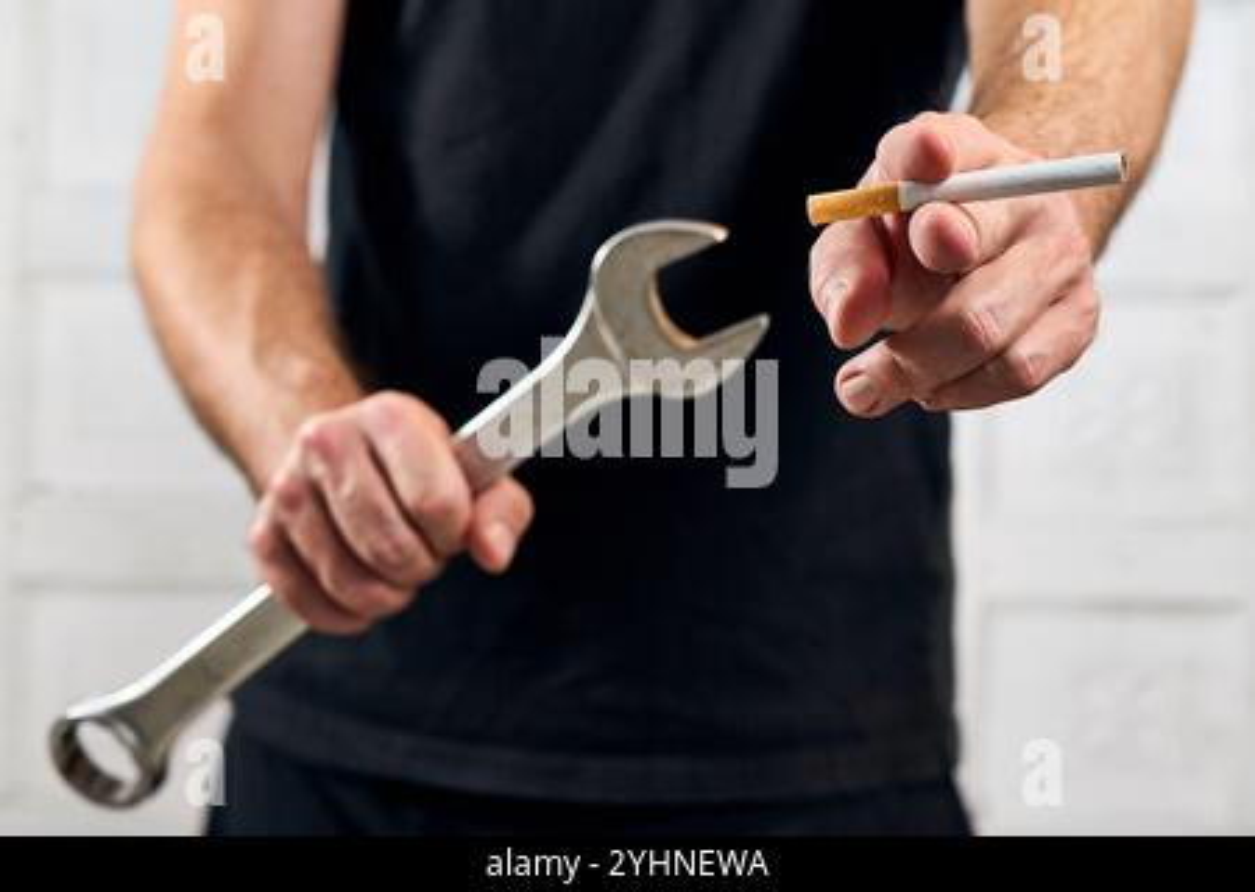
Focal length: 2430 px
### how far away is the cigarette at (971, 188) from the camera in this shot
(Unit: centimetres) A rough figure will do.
62 cm.

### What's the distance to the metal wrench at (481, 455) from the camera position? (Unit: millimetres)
805 mm.

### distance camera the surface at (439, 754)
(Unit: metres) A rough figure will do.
0.92 m.

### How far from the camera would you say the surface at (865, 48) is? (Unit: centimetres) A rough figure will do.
93 cm.

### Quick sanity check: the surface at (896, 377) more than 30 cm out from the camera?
Yep.

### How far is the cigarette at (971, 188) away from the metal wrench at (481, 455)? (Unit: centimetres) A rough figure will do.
24 cm.

